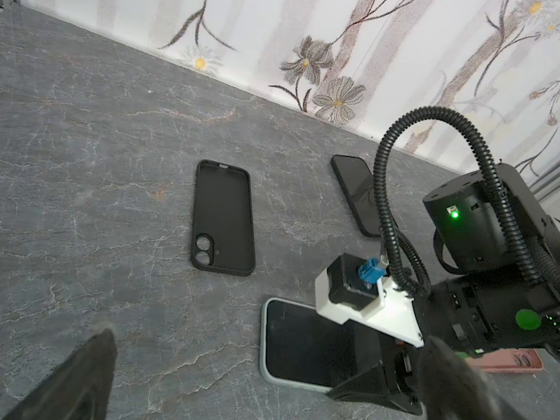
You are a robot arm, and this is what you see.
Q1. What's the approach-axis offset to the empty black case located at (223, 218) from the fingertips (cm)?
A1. Around 27 cm

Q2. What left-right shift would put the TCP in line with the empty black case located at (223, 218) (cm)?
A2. 5 cm to the left

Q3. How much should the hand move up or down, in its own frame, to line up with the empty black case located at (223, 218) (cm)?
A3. 15 cm down

